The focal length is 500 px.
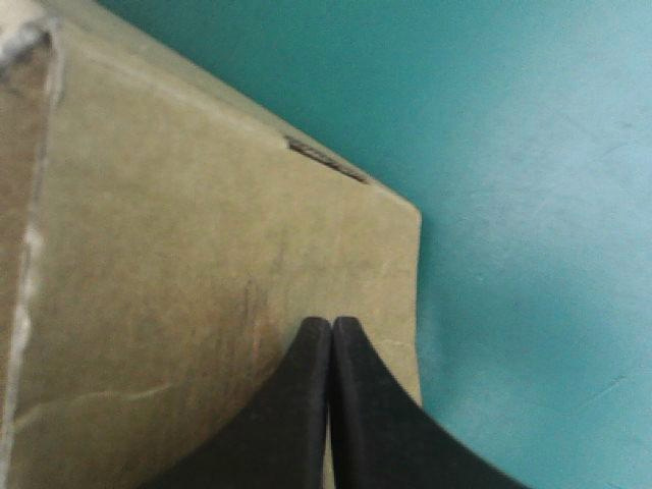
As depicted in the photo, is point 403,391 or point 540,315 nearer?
point 403,391

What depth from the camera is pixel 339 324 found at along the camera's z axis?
113 millimetres

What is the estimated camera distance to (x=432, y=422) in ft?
0.254

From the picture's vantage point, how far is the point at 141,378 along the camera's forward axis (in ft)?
0.295

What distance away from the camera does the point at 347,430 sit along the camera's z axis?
7.8 cm

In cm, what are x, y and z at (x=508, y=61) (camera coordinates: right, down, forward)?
(8.6, -7.4, 23.7)

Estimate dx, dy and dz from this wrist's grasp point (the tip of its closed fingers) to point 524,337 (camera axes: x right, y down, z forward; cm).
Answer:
(8.7, 2.0, 10.3)

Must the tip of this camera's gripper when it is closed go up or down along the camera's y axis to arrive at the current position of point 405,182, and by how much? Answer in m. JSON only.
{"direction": "up", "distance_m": 0.051}

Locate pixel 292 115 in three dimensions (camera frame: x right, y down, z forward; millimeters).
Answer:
(-17, -58, 275)

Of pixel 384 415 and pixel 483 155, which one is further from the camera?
pixel 483 155

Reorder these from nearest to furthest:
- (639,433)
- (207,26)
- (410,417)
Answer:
(410,417) < (639,433) < (207,26)

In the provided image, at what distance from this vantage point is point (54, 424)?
0.252 feet

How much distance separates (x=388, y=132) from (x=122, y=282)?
0.623 feet

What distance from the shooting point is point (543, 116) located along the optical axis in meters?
0.229

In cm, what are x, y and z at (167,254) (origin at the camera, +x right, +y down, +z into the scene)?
(-2.9, 0.6, 9.3)

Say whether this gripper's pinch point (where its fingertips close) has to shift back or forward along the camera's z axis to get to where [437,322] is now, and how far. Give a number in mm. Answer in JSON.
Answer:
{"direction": "forward", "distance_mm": 117}

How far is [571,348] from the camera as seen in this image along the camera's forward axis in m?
0.217

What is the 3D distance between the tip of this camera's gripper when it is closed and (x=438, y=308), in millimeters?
129

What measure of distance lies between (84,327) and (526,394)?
19.9 cm

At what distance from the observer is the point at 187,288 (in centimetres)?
9.8

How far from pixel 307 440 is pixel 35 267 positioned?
46mm

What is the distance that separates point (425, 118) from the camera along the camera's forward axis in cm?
24.9

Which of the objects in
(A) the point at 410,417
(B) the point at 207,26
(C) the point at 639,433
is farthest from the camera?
(B) the point at 207,26

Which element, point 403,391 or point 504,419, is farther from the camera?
point 504,419

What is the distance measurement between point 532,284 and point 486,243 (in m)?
0.026

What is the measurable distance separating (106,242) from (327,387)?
1.97 inches

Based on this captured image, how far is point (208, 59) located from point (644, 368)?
10.57 inches
